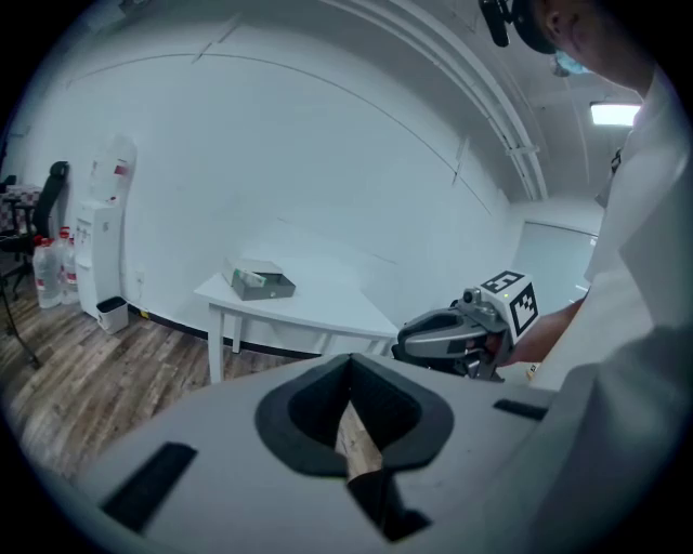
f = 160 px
Q1. Is the surface at 297,326 farther from the camera than the surface at 460,248?
A. No B. Yes
A1. A. No

Q2. Please tell me the depth of the container near 269,286 as seen from the camera.
A. 29.8 centimeters B. 15.6 centimeters C. 8.2 centimeters D. 56.9 centimeters
A2. D. 56.9 centimeters

Q3. Distance of the surface at 339,332 from the lens?
A. 64.3 centimeters B. 272.3 centimeters C. 132.3 centimeters D. 31.2 centimeters
A3. A. 64.3 centimeters

Q4. What's the 3D distance the container near 269,286 to the surface at 339,332?
A. 15.9 centimeters B. 33.0 centimeters
A4. B. 33.0 centimeters

Q5. Need depth of the surface at 452,263 from the camera.
A. 568.0 centimeters B. 146.4 centimeters C. 361.5 centimeters D. 230.1 centimeters
A5. B. 146.4 centimeters

Q6. Depth of the surface at 297,222 from the viewer?
A. 97.0 centimeters B. 179.6 centimeters
A6. A. 97.0 centimeters

Q7. How far is the surface at 396,132 from where the picture was taken?
A. 53.5 centimeters B. 29.3 centimeters C. 97.6 centimeters D. 178.0 centimeters
A7. C. 97.6 centimeters

Q8. Measure how far the surface at 452,263 and the surface at 297,326 are from each other.
A. 92.2 centimeters B. 154.9 centimeters C. 260.3 centimeters
A8. B. 154.9 centimeters

